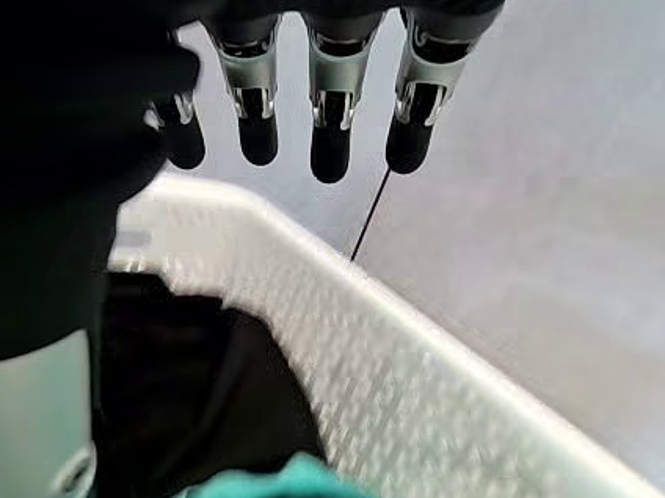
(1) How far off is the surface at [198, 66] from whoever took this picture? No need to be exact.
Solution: ~7 cm
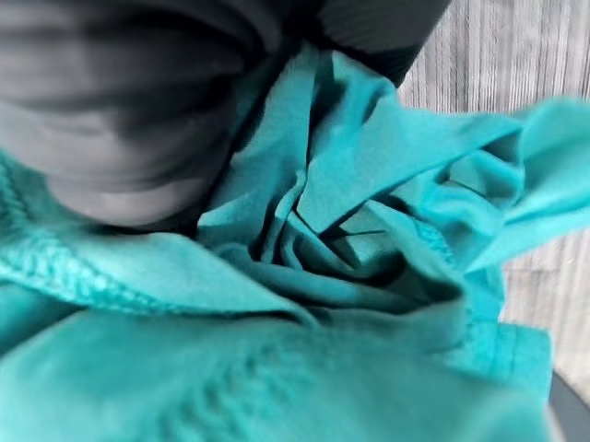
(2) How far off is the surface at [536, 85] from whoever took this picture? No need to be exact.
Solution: ~38 cm
